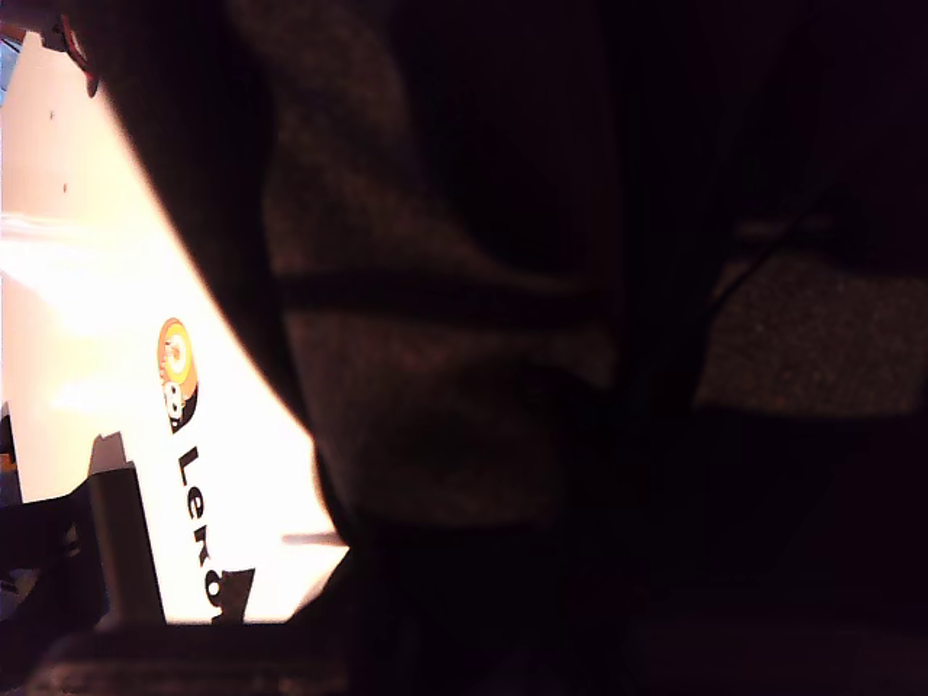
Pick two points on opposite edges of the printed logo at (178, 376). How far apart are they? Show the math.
True span ≈ 4.8 cm
Edge pixels: (169, 321), (187, 422)
Apparent span = √((187 - 169)² + (422 - 321)²) = 103 px
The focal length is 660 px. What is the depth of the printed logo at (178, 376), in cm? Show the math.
Distance = focal length × true span / apparent span = 660 × 4.8 / 103 = 30.8 cm
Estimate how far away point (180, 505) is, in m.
0.297
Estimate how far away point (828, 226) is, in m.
0.125
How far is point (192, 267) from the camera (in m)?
0.285
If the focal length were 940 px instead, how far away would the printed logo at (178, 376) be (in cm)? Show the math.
Distance = focal length × true span / apparent span = 940 × 4.8 / 103 = 43.8 cm
